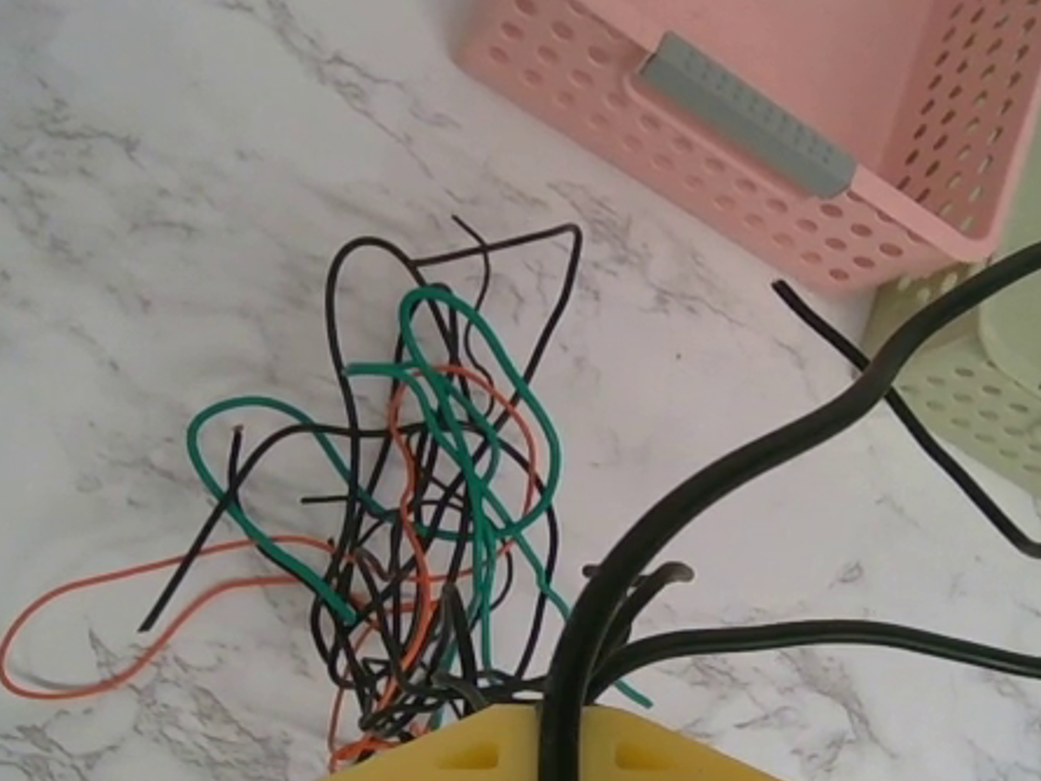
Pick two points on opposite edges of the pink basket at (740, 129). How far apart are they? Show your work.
Actual size ≈ 19.9 cm
Edge pixels: (520, 105), (1037, 105)
Apparent size = 1037 - 520 = 517 px
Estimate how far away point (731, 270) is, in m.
0.386
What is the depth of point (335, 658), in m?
0.302
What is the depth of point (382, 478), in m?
0.318
